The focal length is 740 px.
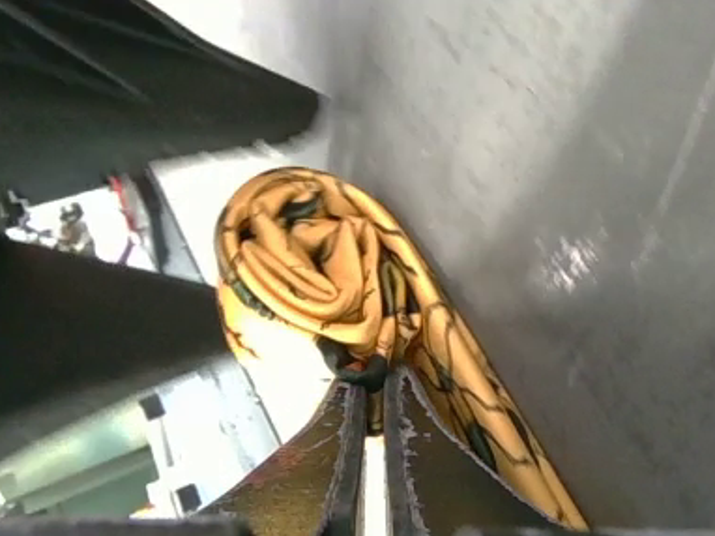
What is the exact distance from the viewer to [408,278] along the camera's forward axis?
5.41 inches

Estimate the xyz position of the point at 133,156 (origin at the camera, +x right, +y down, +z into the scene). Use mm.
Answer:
(-40, -20, 133)

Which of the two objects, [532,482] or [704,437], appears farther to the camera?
[532,482]

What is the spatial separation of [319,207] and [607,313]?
67 mm

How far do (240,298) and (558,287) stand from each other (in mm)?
63

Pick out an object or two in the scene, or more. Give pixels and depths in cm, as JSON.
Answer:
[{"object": "small roll", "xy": [300, 261], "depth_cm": 13.7}]

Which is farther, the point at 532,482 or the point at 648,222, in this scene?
the point at 532,482

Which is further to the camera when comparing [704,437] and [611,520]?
[611,520]

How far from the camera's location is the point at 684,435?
9.0 centimetres

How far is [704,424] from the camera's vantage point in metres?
0.086

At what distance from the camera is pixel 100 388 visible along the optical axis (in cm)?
17.4

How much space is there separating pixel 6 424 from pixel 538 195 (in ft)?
0.418

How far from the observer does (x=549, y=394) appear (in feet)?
0.382

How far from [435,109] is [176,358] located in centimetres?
9.7

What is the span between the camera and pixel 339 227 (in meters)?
0.142

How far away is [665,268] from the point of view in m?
0.084

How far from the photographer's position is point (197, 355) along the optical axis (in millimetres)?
184

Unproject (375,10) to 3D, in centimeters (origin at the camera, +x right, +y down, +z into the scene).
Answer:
(0.3, -4.5, 12.8)
